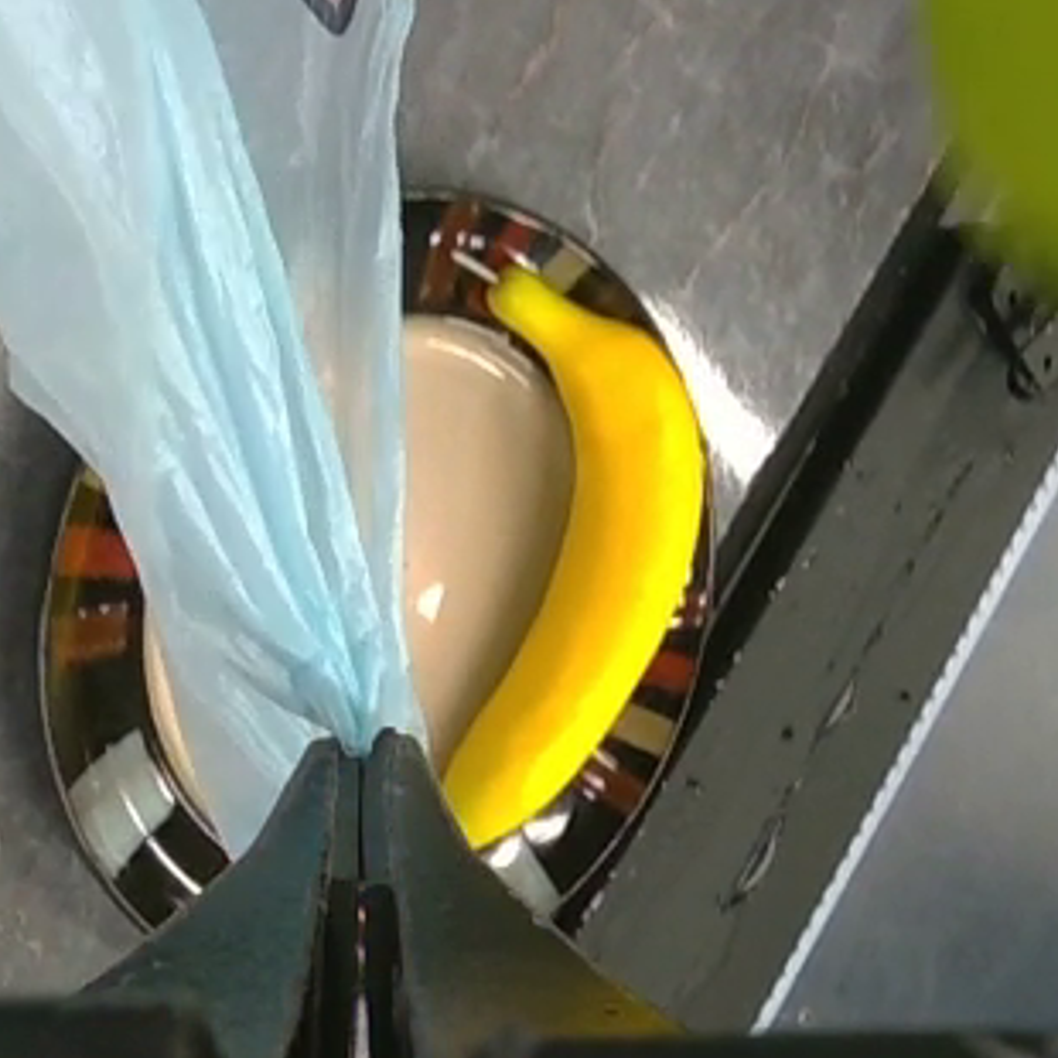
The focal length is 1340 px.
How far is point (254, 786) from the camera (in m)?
0.154
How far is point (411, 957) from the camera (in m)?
0.086
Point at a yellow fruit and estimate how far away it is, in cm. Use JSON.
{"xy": [619, 575], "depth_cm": 37.6}
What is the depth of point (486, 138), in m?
0.378
